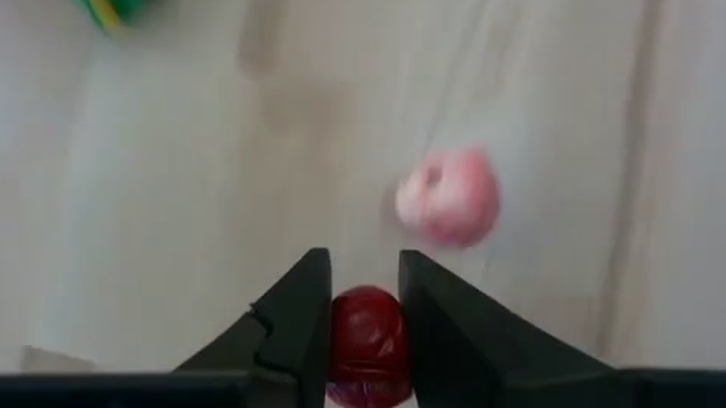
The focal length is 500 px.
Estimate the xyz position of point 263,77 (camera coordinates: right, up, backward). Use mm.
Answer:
(-30, 38, -147)

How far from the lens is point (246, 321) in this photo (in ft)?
0.231

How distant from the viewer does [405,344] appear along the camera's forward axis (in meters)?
0.090

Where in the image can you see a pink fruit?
[450, 198]

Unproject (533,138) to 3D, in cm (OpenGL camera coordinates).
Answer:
(4.9, 1.9, -15.0)

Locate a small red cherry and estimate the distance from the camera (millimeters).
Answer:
[369, 345], 88 millimeters

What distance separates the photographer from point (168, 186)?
14.5 cm

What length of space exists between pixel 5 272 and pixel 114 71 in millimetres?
70

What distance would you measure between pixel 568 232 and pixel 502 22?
65 mm

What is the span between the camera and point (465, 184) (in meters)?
0.129

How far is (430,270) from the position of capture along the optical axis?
9.5 centimetres

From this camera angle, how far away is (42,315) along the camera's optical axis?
143 millimetres

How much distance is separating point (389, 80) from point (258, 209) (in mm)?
55

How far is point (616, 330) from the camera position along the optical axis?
0.490ft

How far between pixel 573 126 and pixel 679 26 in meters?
0.043

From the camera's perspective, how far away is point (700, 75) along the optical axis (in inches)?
5.97
